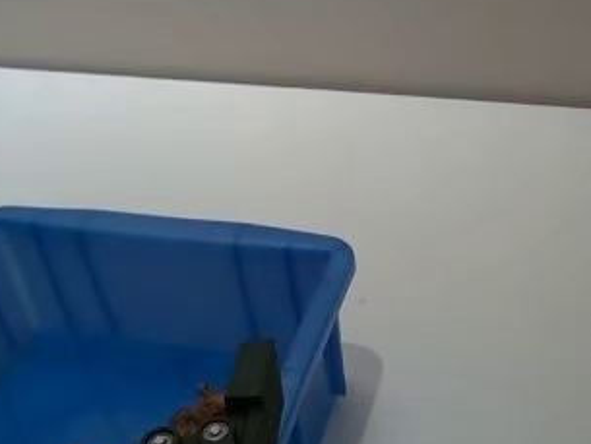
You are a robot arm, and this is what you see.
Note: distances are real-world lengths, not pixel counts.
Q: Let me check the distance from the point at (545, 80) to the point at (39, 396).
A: 14.4 inches
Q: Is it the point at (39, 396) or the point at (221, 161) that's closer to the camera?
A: The point at (39, 396)
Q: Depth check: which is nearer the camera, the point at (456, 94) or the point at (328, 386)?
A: The point at (328, 386)
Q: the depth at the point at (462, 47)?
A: 20.5 inches
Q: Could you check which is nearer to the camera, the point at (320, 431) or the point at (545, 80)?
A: The point at (320, 431)
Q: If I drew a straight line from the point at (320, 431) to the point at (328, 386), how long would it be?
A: 0.7 inches
